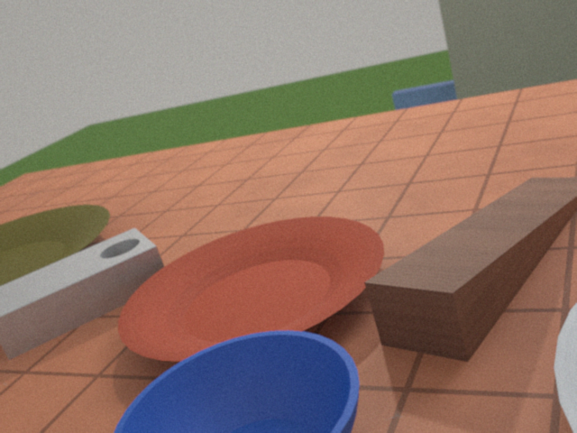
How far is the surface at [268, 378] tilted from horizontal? 55°
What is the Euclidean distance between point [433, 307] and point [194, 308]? 157 mm
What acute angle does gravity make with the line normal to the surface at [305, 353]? 69°
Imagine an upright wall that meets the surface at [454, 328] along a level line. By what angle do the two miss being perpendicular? 90°
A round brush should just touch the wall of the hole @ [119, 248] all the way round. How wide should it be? 27 mm
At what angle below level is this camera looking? 20°
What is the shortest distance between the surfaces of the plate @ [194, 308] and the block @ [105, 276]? 12 mm
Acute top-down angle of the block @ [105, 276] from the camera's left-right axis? 29°
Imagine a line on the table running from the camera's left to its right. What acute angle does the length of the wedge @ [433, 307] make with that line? 51°
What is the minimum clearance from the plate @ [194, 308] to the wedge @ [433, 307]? 15 mm
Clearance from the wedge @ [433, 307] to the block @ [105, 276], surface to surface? 177 mm
